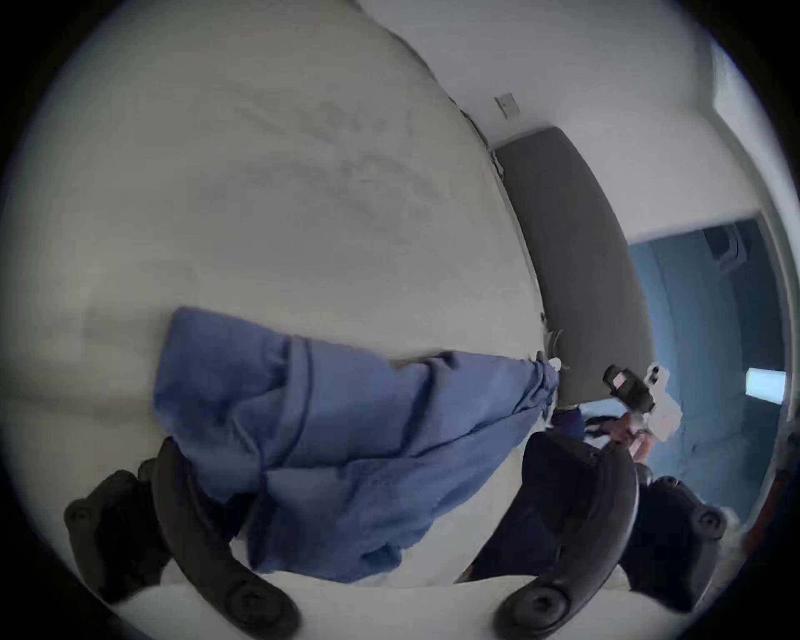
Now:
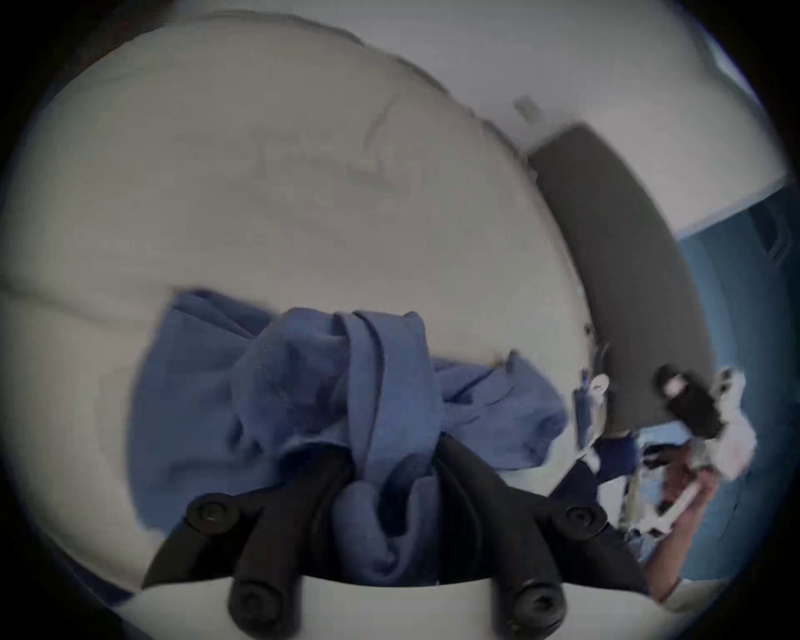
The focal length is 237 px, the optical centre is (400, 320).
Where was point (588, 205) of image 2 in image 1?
[549, 205]
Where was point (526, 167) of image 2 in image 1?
[494, 160]
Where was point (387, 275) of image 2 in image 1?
[453, 295]
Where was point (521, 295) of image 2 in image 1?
[509, 296]
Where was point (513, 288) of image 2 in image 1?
[505, 291]
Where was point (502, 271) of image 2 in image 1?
[498, 276]
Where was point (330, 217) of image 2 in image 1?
[414, 238]
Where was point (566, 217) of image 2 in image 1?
[526, 213]
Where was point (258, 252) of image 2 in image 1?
[378, 280]
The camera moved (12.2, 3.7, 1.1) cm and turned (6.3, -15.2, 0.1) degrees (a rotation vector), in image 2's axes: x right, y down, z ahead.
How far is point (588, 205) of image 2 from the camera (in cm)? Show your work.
In image 1: (549, 205)
Lens distortion: too large to triangulate
Estimated depth ≈ 75.7 cm
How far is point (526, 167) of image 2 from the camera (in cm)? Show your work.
In image 1: (494, 160)
Lens distortion: too large to triangulate
Estimated depth ≈ 98.7 cm
